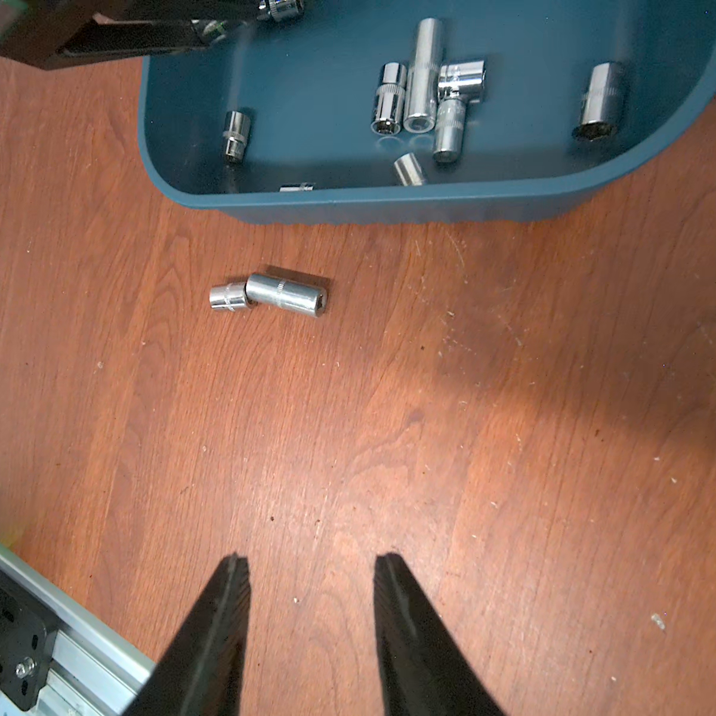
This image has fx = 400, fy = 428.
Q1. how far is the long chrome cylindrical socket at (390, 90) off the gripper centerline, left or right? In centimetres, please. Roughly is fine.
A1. 4 centimetres to the right

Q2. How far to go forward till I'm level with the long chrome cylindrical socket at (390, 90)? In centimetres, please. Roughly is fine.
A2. about 19 centimetres

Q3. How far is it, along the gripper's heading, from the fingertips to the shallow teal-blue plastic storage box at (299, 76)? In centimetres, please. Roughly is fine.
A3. about 23 centimetres

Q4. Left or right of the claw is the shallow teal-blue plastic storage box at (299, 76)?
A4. left

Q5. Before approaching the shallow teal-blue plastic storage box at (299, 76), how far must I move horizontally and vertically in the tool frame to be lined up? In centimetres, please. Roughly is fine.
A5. 1 centimetre to the left; 12 centimetres up

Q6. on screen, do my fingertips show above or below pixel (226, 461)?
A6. below

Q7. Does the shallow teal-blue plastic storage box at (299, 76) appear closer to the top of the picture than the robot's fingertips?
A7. yes

